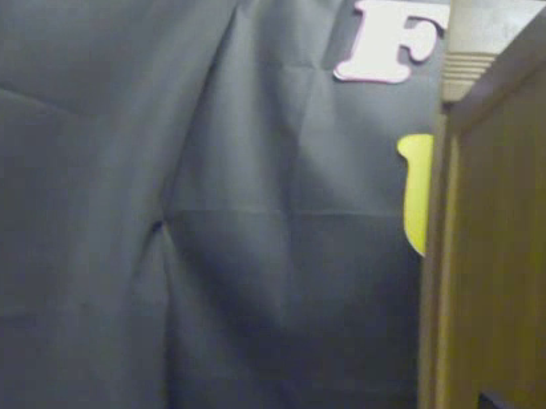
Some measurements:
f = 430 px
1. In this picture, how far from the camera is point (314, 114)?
38.1 inches
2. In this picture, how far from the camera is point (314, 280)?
34.2 inches
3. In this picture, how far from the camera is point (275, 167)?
37.5 inches
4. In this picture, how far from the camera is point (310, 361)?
33.3 inches
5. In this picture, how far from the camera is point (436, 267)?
13.4 inches
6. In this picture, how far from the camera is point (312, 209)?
35.6 inches
